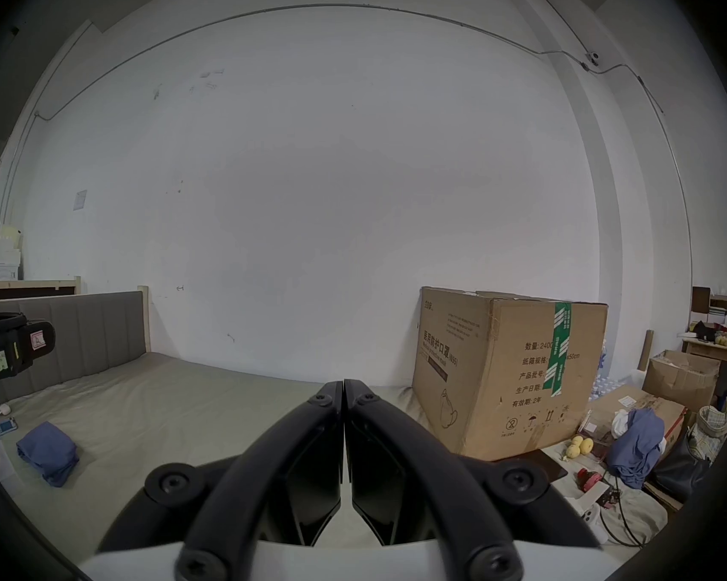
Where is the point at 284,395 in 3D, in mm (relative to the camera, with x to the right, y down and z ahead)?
(-329, 449, 936)

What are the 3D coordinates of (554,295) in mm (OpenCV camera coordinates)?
(1154, 45, 1179)

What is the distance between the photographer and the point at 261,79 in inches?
39.71

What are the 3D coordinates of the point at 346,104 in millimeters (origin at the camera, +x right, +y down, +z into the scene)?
(-79, -1002, 1053)

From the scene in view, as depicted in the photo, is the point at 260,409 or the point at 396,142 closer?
the point at 260,409

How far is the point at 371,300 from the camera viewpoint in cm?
112.6

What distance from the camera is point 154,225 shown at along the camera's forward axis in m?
1.025

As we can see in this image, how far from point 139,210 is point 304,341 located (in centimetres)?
132.4

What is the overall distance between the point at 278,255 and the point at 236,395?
659 mm

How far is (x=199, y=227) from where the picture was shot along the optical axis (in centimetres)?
105.1

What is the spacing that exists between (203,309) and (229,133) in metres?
0.992

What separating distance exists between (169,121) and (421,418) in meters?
2.207

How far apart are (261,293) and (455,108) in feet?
4.863

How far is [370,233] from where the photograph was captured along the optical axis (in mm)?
1105

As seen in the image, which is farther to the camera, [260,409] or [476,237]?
[476,237]

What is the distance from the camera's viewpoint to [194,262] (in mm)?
1061

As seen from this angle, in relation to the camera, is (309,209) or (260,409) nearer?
(260,409)

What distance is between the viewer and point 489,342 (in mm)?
538

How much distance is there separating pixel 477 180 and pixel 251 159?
1195mm

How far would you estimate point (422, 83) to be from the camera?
1061mm

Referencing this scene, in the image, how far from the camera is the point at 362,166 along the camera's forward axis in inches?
42.58
